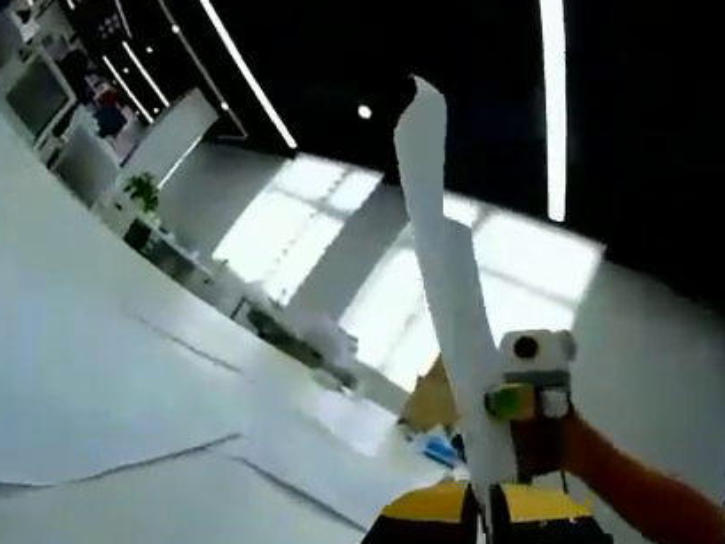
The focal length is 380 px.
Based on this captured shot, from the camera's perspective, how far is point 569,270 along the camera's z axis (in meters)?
2.618

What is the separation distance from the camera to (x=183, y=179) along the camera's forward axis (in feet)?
20.647

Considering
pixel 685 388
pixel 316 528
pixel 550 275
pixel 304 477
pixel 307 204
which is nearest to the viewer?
pixel 316 528

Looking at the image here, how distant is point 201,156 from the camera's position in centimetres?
647.8

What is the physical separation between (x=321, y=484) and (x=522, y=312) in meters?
2.606

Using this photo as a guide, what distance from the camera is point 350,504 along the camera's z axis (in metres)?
0.313

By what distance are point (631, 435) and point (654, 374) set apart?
475 millimetres

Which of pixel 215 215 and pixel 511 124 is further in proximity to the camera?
pixel 215 215

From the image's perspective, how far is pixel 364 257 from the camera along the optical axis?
3.500 m

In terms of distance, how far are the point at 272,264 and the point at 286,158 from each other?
1.840m

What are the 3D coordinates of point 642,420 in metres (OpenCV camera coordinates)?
(1.775, 0.979, 1.784)

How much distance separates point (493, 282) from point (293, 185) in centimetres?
292.5

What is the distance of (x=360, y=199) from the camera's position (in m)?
4.033

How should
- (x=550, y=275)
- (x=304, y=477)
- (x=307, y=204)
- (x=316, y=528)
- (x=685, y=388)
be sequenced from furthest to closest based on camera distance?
1. (x=307, y=204)
2. (x=550, y=275)
3. (x=685, y=388)
4. (x=304, y=477)
5. (x=316, y=528)

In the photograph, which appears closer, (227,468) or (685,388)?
(227,468)

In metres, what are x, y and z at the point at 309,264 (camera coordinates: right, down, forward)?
(-0.548, -0.077, 3.800)

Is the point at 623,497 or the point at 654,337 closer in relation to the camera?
the point at 623,497

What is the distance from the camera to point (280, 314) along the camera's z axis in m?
3.533

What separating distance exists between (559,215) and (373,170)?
231.1 cm

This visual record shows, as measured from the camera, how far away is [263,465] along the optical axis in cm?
29.0

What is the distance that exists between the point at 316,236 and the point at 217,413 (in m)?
3.686

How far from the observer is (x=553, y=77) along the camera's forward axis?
62.13 inches

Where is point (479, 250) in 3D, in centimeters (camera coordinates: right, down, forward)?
(98.7, -18.8, 306.3)
